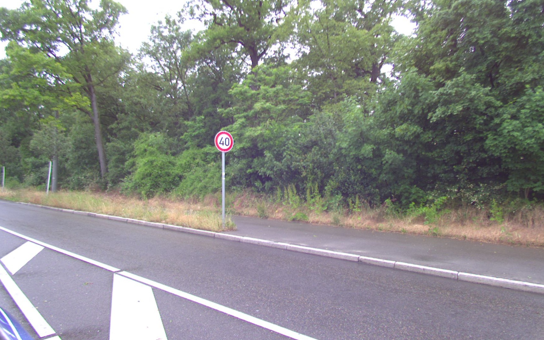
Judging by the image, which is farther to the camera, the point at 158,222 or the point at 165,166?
the point at 165,166

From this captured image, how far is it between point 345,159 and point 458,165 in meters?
3.89

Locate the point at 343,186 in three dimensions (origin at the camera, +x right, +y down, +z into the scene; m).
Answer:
(2.86, 0.64, 12.85)

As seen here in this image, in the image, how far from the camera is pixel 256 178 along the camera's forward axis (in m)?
15.8

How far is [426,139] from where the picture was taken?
10.7 meters

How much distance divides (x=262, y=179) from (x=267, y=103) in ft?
12.3

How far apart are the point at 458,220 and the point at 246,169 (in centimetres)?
913

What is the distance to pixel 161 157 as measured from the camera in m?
21.3

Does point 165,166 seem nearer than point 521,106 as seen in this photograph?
No

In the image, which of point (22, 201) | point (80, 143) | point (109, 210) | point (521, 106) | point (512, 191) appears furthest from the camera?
point (80, 143)

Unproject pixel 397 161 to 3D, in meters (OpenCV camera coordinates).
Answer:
(4.39, -0.31, 11.22)

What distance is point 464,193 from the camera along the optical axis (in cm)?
1086

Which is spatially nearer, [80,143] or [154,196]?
[154,196]

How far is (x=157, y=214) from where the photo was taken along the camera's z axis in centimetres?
1090

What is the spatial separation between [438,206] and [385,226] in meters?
2.48

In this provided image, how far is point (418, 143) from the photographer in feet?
38.2

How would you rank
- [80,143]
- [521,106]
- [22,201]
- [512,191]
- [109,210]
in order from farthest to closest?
[80,143] > [22,201] > [109,210] > [512,191] > [521,106]

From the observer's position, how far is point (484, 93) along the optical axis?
29.4 ft

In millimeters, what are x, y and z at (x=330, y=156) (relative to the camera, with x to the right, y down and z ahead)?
(2458, -561, 13540)

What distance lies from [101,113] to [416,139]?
3388 cm

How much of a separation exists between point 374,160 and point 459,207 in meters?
3.21

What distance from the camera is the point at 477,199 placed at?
10.3 meters

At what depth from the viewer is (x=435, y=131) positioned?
11395mm
